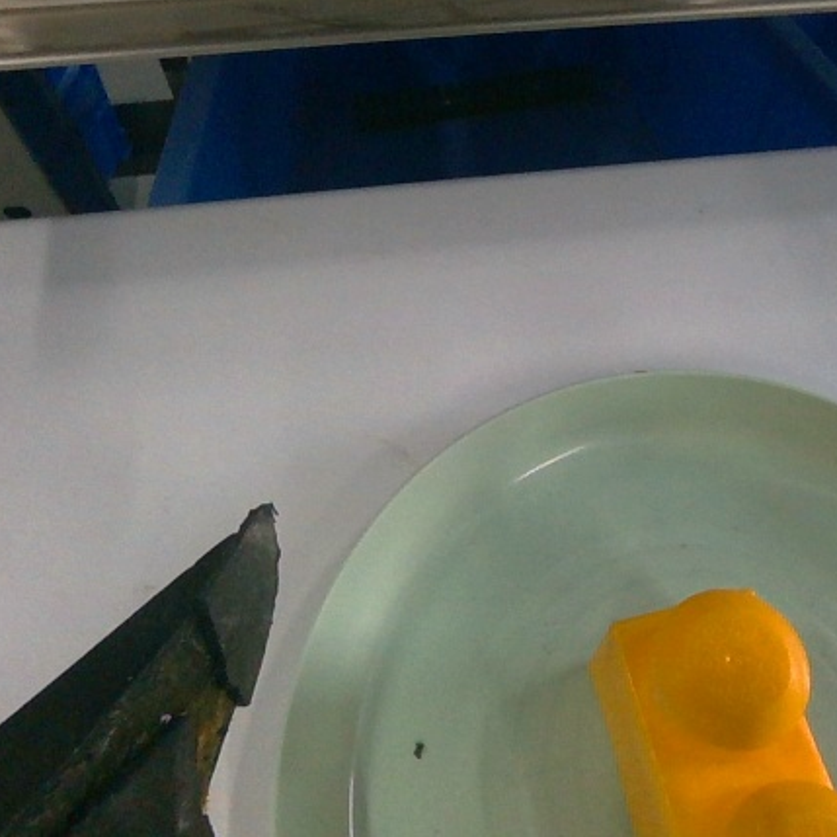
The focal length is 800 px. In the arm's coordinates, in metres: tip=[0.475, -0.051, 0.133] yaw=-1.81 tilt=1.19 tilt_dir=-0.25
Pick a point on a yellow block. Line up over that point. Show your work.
Yellow block: at (724, 709)
Going straight down, the gripper lands at: (564, 743)
Error right in the picture ≈ 0.024 m
Error up in the picture ≈ -0.007 m (as if seen from straight overhead; perspective puts the point's pixel above the landing spot)
Picture right, in the arm's axes = (cos(yaw), sin(yaw)) = (cos(-1.81), sin(-1.81)) = (-0.237, -0.972)
Picture up, in the arm's axes = (-sin(yaw), cos(yaw)) = (0.972, -0.237)
Move = error right × picture right + error up × picture up = 0.024 × (-0.237, -0.972) + (-0.007) × (0.972, -0.237) = (-0.012, -0.022) m
New position = tip + move = (0.475, -0.051) + (-0.012, -0.022) = (0.463, -0.073) m
Distance to move = √((-0.012)² + (-0.022)²) = 0.025 m
Lined up to begin with (within 0.02 m)? 0.025 ≥ 0.02, so no
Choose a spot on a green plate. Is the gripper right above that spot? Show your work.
Green plate: at (469, 584)
Going straight down, the gripper lands at: (564, 743)
Error right in the picture ≈ -0.021 m
Error up in the picture ≈ 0.035 m
Picture right, in the arm's axes = (cos(yaw), sin(yaw)) = (cos(-1.81), sin(-1.81)) = (-0.237, -0.972)
Picture up, in the arm's axes = (-sin(yaw), cos(yaw)) = (0.972, -0.237)
Move = error right × picture right + error up × picture up = -0.021 × (-0.237, -0.972) + 0.035 × (0.972, -0.237) = (0.039, 0.012) m
New position = tip + move = (0.475, -0.051) + (0.039, 0.012) = (0.514, -0.039) m
Distance to move = √(0.039² + 0.012²) = 0.041 m
Lined up (within 0.02 m)? 0.041 ≥ 0.02, so no
